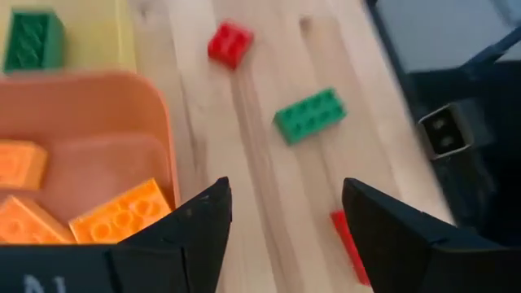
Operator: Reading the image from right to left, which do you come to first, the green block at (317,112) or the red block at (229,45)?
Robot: the green block
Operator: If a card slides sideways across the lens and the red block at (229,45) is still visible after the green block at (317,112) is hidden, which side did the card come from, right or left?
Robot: right
